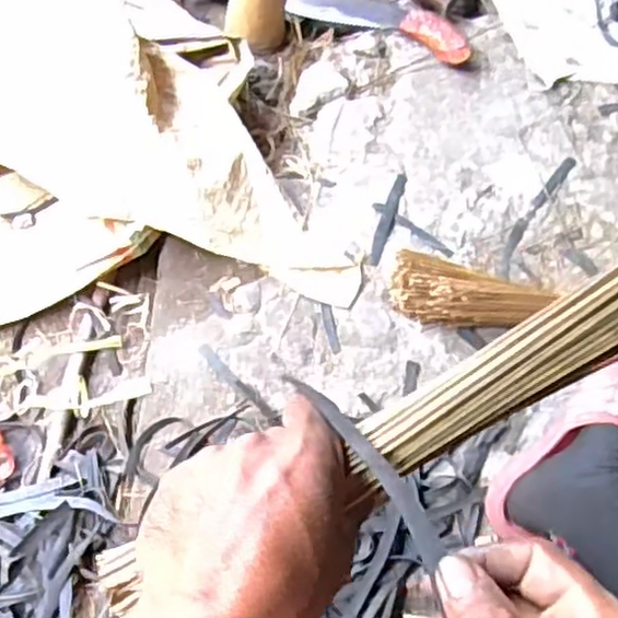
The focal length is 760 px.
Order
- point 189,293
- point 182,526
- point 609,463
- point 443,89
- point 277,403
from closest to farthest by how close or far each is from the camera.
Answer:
point 182,526
point 609,463
point 277,403
point 189,293
point 443,89

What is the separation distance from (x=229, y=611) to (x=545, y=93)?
3.210 ft

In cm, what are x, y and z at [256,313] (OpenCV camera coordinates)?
(-6.5, 0.7, 91.0)

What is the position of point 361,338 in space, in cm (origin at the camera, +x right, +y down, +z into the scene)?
(5.9, 3.7, 89.3)

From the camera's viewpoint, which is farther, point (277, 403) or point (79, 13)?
point (79, 13)

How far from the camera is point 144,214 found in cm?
92.9

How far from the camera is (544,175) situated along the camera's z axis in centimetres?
104.7

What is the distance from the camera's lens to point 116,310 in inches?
36.93

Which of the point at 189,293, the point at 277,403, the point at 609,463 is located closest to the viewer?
the point at 609,463

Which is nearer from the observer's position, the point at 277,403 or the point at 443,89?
the point at 277,403

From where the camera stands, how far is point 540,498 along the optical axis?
2.584 feet

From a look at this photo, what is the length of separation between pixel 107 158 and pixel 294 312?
11.76 inches

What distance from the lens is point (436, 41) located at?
1.09m

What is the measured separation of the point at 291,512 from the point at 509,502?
0.55 m

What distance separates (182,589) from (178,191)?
0.66 metres

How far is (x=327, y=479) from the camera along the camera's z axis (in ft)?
1.09

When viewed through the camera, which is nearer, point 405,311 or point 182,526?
point 182,526

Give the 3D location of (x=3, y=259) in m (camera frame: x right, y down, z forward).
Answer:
(-0.410, -0.065, 0.990)

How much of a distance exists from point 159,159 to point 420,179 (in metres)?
0.34

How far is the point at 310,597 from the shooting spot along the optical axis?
1.033ft

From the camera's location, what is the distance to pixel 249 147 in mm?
936

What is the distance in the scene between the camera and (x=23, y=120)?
0.97 m

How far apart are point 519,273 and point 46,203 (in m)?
0.63
